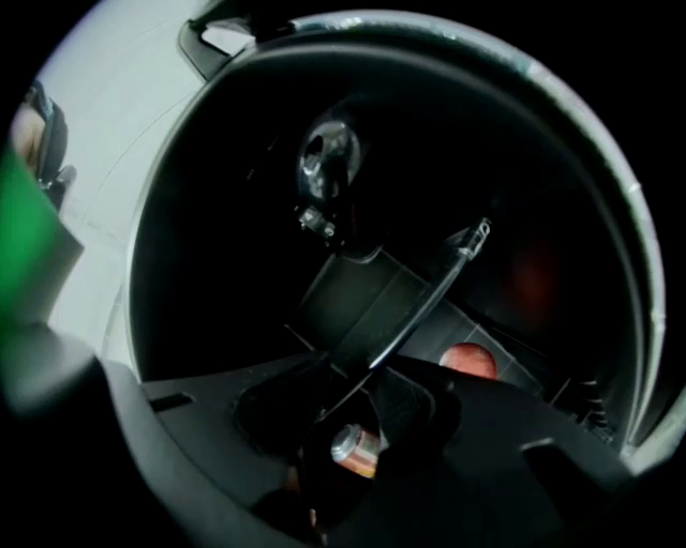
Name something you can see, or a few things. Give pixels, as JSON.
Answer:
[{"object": "can", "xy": [354, 451]}, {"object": "clear shelf", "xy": [429, 294]}]

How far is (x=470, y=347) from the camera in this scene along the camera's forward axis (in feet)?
0.56

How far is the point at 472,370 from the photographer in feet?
0.49
